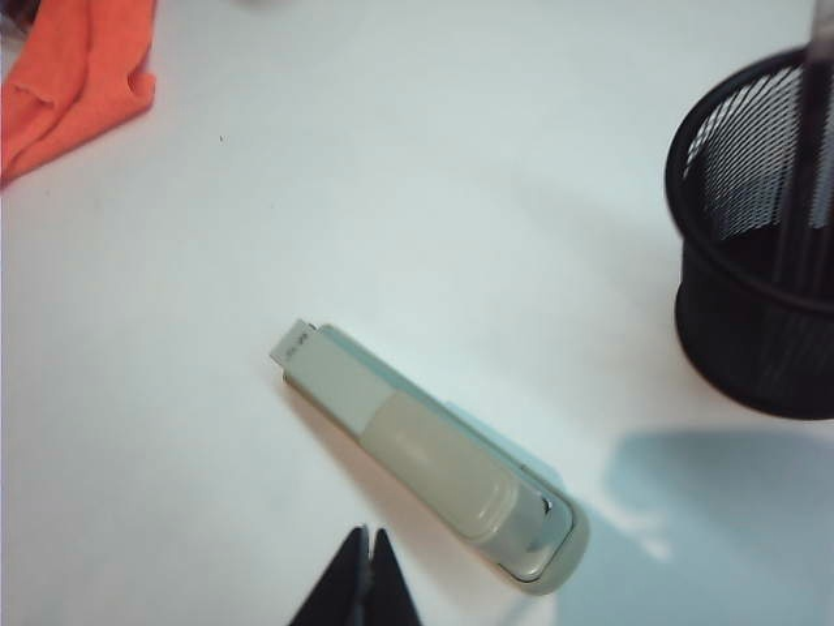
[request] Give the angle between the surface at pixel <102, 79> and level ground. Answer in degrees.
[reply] Roughly 4 deg.
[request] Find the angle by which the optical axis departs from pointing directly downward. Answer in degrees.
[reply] Roughly 35 deg.
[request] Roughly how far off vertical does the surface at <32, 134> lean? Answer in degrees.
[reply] Roughly 65 deg.
